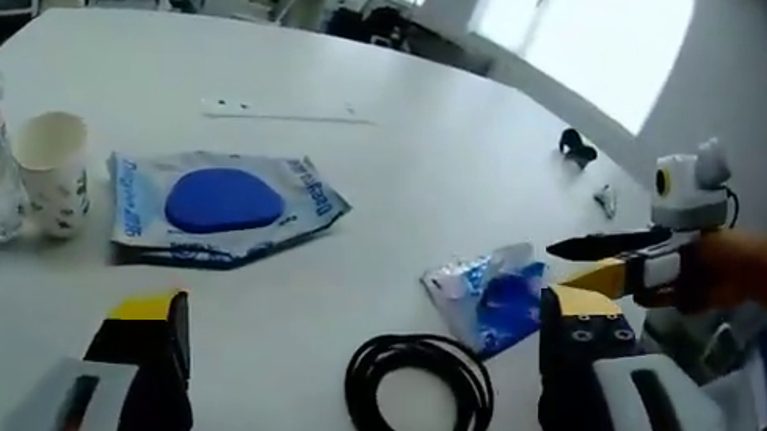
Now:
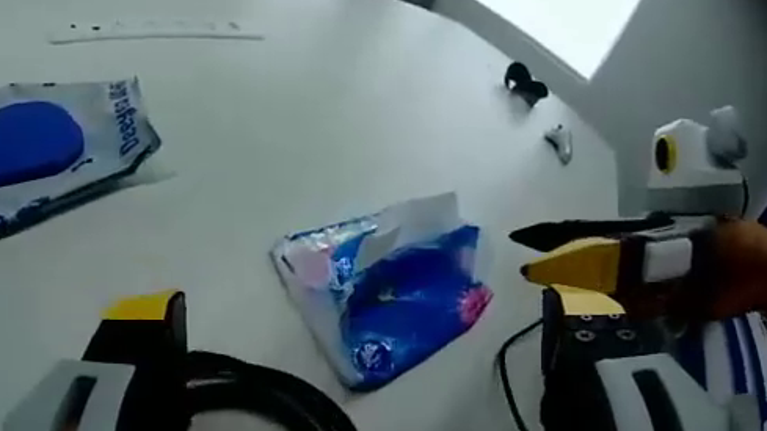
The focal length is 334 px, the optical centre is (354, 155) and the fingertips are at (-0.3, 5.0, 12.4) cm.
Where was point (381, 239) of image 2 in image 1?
[494, 266]
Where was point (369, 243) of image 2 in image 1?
[487, 268]
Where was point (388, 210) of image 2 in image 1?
[495, 251]
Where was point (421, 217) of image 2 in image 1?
[513, 256]
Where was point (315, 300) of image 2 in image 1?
[455, 306]
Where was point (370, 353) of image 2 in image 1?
[484, 337]
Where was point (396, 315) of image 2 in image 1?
[497, 316]
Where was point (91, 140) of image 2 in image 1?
[290, 203]
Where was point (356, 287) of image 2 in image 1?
[485, 292]
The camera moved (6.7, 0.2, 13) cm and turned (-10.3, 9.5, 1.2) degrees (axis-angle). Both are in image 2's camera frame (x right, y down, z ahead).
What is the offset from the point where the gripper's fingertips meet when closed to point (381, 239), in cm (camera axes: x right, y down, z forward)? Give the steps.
Same point in image 1: (494, 266)
Lens distortion: too large to triangulate
Estimated depth ~ 16.7 cm
Right of the camera = (x - centre x) * depth / focal length = (381 - 354) * 16.7 / 334 = 1.3 cm
Down from the camera = (y - centre y) * depth / focal length = (239 - 155) * 16.7 / 334 = 4.2 cm
Offset = (right, down, depth) - fingertips = (1.3, 4.2, 16.7) - (-0.3, 5.0, 12.4) = (1.6, -0.8, 4.3) cm
Between the fingers? no
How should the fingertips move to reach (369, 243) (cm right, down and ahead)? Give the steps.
Same point in image 1: (487, 268)
Lens distortion: too large to triangulate
Estimated depth ~ 16.5 cm
Right of the camera ~ 0.8 cm
Down from the camera ~ 4.5 cm
Offset = (right, down, depth) - fingertips = (0.8, 4.5, 16.5) - (-0.3, 5.0, 12.4) = (1.1, -0.5, 4.1) cm
Between the fingers? no
